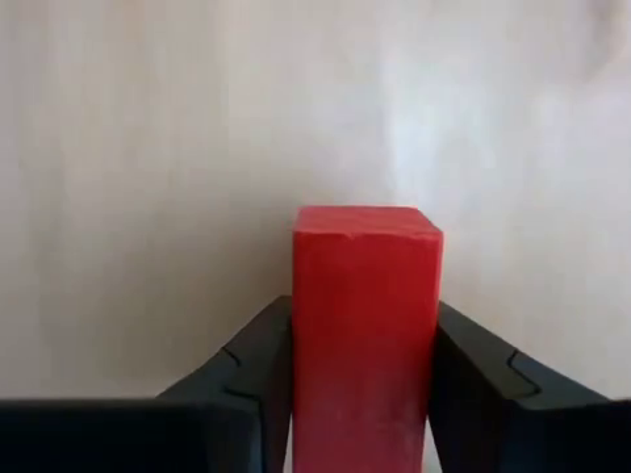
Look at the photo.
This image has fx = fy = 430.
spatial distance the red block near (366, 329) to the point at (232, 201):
6 cm
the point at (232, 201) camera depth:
12 cm
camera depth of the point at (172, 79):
12 cm
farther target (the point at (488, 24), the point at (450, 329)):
the point at (488, 24)
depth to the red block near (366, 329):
8 cm
